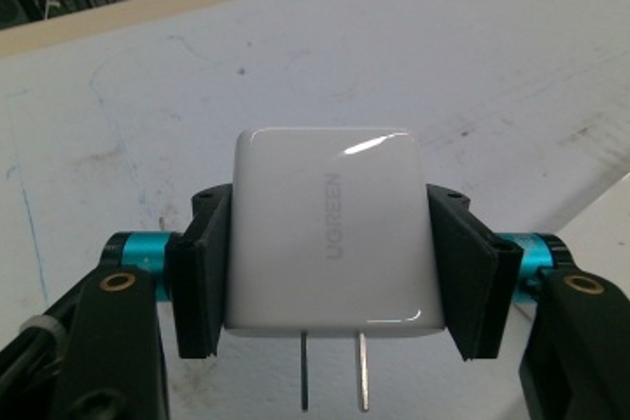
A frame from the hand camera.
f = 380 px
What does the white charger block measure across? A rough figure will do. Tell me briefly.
Roughly 50 millimeters.
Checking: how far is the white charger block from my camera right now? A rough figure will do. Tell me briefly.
About 90 millimeters.
